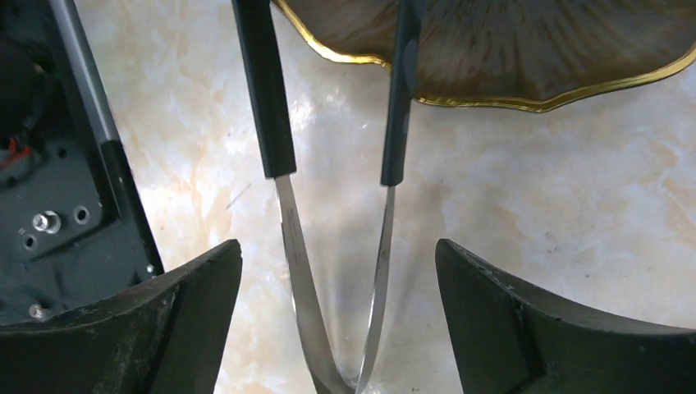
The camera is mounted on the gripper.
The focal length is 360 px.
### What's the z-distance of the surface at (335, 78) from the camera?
Around 0.185 meters.

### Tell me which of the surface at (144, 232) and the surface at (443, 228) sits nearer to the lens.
The surface at (443, 228) is nearer the lens.

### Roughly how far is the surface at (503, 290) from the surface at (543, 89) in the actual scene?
My estimate is 0.080 meters.

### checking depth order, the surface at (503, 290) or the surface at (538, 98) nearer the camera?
The closer one is the surface at (503, 290).

